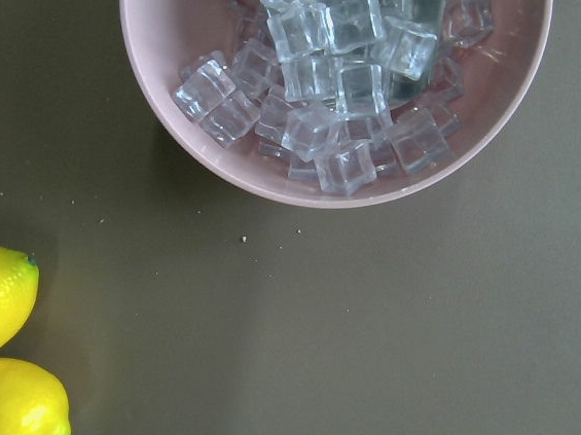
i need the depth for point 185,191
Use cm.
32.2 cm
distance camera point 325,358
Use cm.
32.2 cm
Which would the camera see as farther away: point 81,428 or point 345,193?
point 81,428
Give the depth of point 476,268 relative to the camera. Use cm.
31.5 cm
